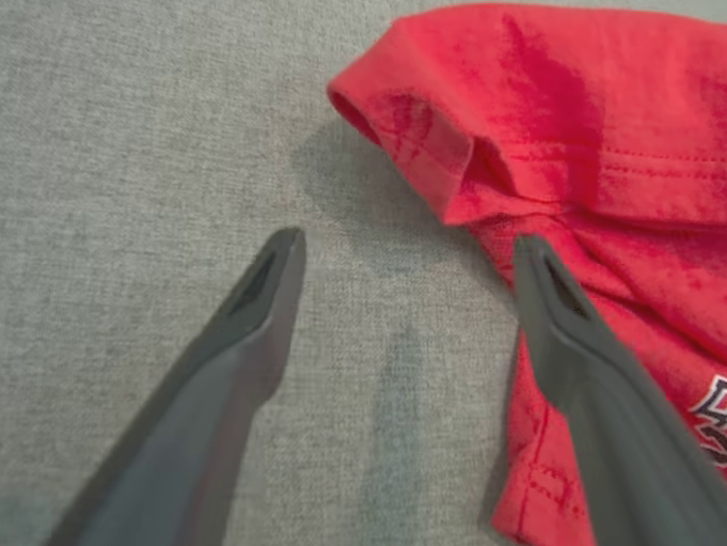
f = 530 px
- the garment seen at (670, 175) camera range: 132 mm
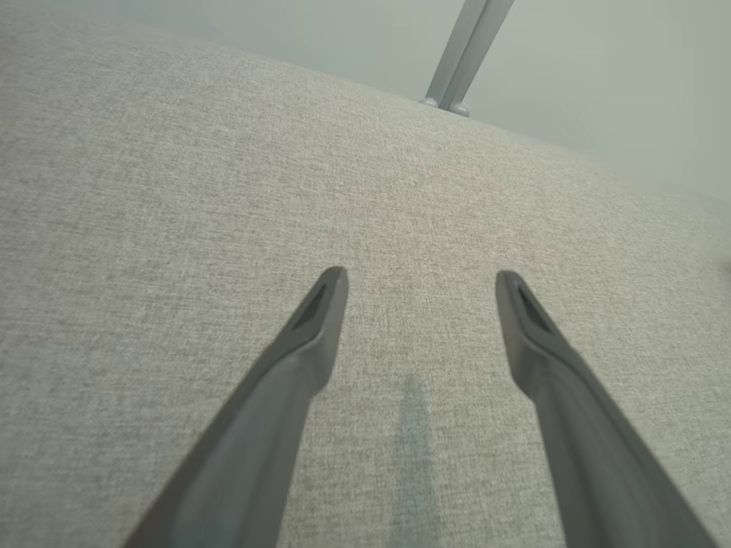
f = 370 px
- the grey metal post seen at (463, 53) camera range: 523 mm
